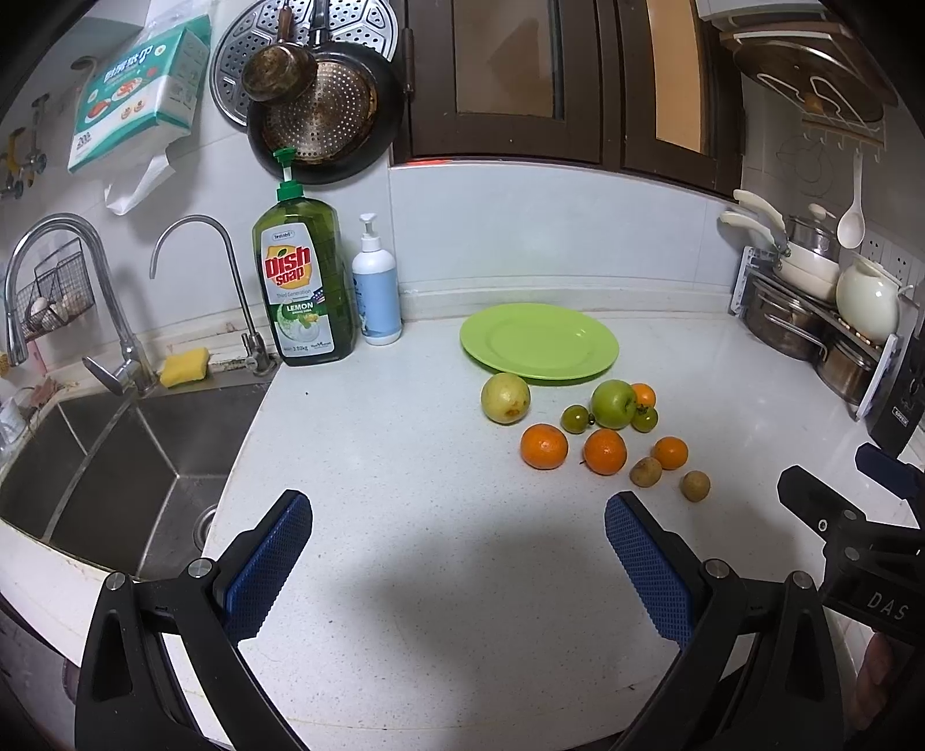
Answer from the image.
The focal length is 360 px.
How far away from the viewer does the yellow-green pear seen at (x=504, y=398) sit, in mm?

The camera is 331 millimeters from the yellow-green pear seen at (x=504, y=398).

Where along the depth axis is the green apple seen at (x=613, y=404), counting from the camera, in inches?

I'd say 12.6 inches.

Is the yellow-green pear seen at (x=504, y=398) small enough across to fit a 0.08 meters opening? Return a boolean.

true

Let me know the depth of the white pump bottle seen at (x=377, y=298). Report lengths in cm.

Estimated at 45.3 centimeters.

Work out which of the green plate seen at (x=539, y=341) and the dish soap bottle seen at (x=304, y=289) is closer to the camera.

Pretty sure it's the dish soap bottle.

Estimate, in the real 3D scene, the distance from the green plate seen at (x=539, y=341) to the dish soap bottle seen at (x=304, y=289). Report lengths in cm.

Best guess: 32.2 centimeters.

